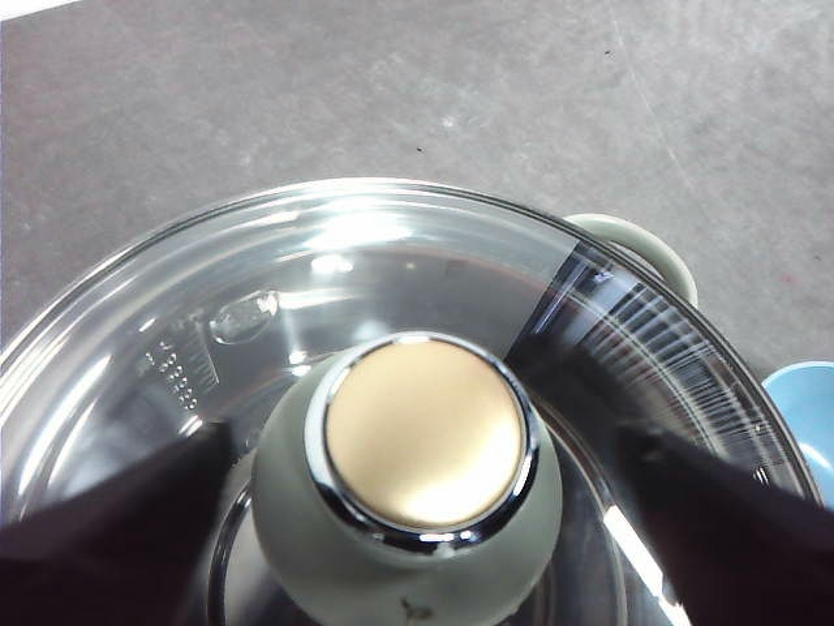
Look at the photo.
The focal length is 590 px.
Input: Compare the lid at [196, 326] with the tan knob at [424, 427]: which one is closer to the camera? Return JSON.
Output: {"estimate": "tan knob"}
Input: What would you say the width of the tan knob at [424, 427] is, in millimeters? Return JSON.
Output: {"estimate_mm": 39}
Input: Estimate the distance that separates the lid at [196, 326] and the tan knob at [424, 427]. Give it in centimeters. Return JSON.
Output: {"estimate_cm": 10.8}
